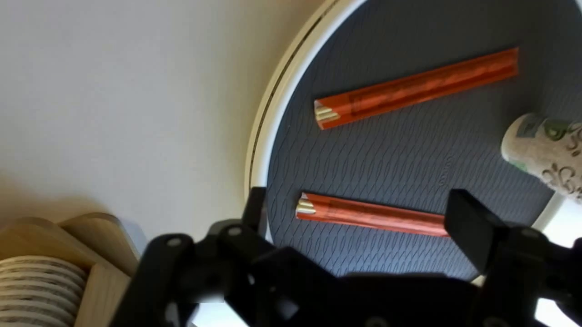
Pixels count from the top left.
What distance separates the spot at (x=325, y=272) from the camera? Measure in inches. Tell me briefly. Roughly 3.5in.
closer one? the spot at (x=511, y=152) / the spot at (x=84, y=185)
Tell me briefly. It's the spot at (x=84, y=185).
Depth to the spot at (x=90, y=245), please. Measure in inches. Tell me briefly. 11.2in.
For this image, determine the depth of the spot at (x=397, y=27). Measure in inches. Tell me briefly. About 11.2in from the camera.
